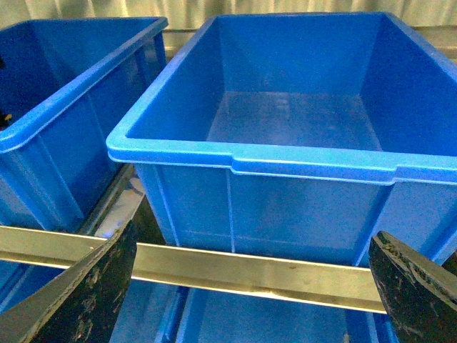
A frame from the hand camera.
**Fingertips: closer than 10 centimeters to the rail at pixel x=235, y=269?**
No.

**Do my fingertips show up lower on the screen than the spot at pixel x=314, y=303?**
No.

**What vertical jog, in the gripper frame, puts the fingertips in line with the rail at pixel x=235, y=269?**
Down: 18.8 centimeters.

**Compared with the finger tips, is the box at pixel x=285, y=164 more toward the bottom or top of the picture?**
Top.

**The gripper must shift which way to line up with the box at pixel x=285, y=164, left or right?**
right

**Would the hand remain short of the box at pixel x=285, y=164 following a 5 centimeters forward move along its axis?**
Yes.

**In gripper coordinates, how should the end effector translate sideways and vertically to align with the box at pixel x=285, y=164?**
Right: 3.4 centimeters; down: 3.0 centimeters.

